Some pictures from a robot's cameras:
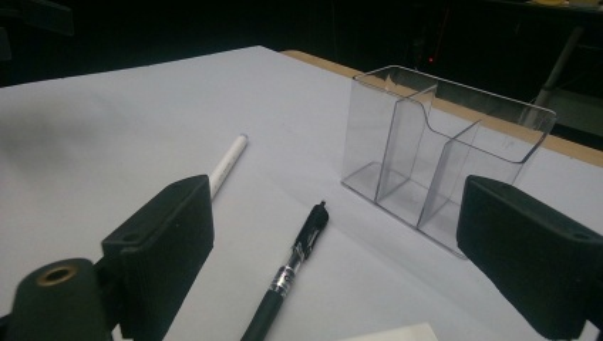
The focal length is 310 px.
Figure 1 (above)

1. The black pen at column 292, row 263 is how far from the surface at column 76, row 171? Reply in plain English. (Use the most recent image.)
The estimated distance from the black pen at column 292, row 263 to the surface at column 76, row 171 is 23.1 centimetres.
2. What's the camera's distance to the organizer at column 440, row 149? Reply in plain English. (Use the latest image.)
The distance between the lens and the organizer at column 440, row 149 is 20.4 centimetres.
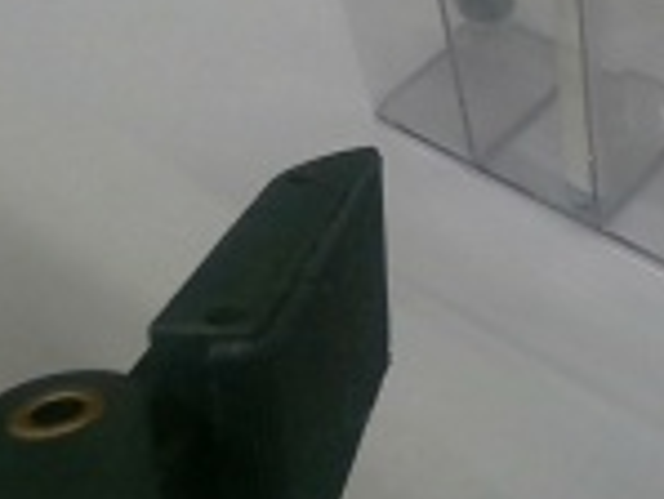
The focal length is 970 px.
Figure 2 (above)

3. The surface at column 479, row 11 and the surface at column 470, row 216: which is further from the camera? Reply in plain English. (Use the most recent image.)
Between the surface at column 479, row 11 and the surface at column 470, row 216, the one lying at greater depth is the surface at column 470, row 216.
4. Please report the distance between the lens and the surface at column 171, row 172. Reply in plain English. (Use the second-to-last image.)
The range from the camera to the surface at column 171, row 172 is 29.5 centimetres.
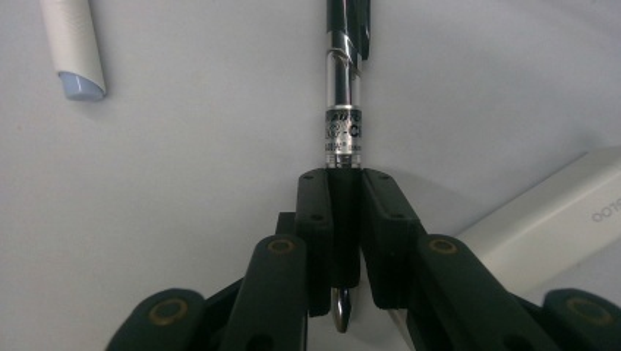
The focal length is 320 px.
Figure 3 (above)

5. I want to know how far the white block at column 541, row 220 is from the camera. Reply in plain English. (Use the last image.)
The camera is separated from the white block at column 541, row 220 by 8.9 centimetres.
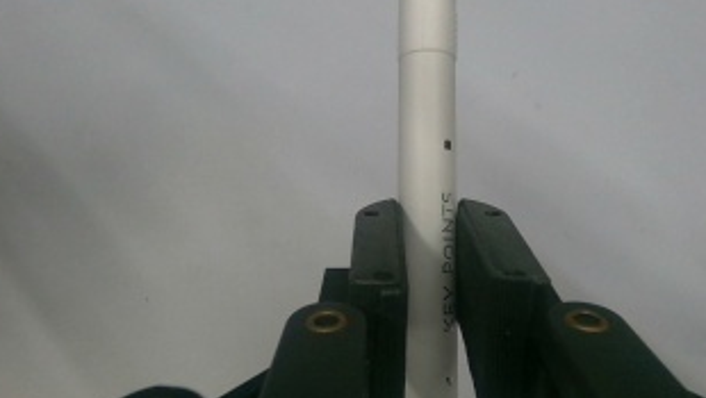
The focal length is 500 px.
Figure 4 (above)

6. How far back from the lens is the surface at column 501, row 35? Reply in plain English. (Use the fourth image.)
In camera coordinates, the surface at column 501, row 35 has a depth of 22.7 centimetres.
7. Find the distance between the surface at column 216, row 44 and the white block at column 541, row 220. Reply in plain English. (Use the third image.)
The real-world distance between the surface at column 216, row 44 and the white block at column 541, row 220 is approximately 11.6 centimetres.
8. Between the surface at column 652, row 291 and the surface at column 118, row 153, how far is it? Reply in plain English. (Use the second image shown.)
The segment joining the surface at column 118, row 153 and the surface at column 652, row 291 has a length of 16.2 centimetres.
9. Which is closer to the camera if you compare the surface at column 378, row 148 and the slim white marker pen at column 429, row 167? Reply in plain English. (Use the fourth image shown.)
Comparing the surface at column 378, row 148 with the slim white marker pen at column 429, row 167, the nearer to the camera is the slim white marker pen at column 429, row 167.
